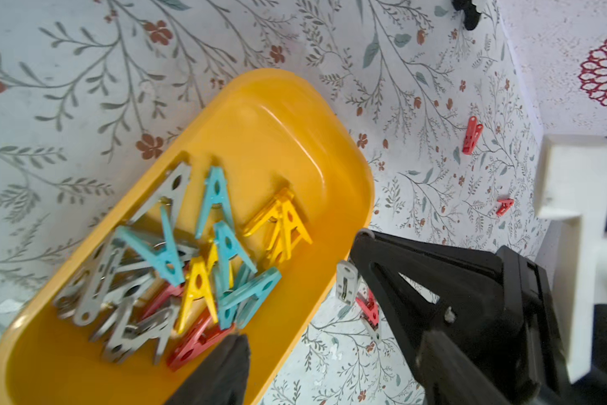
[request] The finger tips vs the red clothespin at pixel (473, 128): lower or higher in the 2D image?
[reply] lower
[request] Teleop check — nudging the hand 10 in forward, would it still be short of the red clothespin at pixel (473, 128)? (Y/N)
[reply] Y
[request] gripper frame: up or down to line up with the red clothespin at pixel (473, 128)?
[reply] down
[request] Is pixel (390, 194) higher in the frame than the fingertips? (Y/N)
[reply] Y
